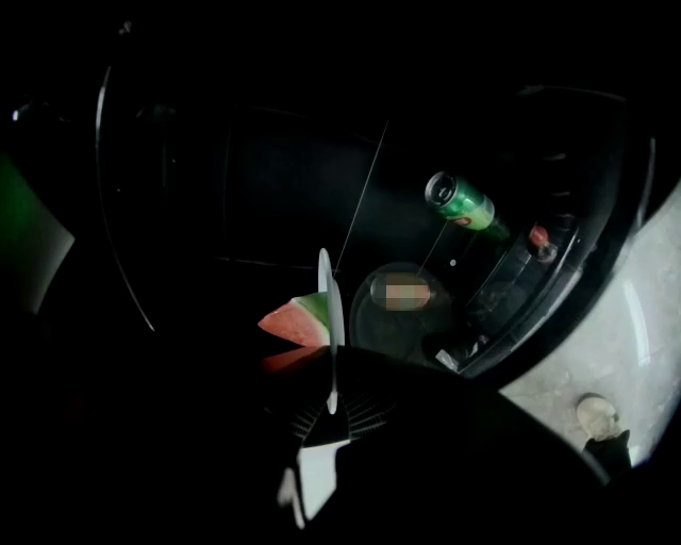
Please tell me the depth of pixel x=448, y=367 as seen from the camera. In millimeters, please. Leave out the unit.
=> 226
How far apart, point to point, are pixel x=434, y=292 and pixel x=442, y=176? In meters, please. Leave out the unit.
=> 0.241
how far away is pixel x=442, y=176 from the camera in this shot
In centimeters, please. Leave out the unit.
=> 17.3
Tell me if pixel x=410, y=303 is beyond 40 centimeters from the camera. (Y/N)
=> N
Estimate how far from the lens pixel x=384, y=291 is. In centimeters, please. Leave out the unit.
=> 29.6
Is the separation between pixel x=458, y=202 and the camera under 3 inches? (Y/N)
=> N
